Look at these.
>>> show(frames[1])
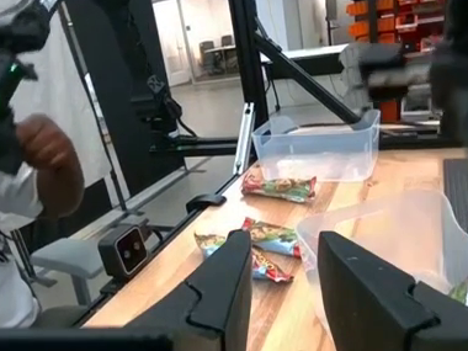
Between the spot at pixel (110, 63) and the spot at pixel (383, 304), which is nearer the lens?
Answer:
spot at pixel (383, 304)
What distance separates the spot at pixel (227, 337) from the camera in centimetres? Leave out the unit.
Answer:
6
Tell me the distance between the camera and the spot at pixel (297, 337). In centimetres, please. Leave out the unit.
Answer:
32
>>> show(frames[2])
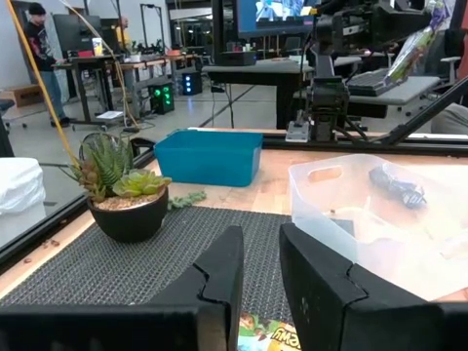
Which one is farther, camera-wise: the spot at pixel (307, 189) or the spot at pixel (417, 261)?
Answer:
spot at pixel (307, 189)
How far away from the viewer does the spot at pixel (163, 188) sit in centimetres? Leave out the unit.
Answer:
40
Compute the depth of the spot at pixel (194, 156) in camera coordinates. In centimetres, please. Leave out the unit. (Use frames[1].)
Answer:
92
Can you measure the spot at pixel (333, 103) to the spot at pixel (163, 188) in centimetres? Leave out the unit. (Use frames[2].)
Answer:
44
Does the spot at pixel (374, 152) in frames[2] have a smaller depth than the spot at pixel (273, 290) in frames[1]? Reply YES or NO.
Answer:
NO
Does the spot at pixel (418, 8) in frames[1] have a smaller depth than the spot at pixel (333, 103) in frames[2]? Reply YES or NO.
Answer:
NO
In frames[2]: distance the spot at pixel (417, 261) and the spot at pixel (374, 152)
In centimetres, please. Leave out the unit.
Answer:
46
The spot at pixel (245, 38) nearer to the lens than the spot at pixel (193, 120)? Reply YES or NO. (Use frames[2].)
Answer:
YES
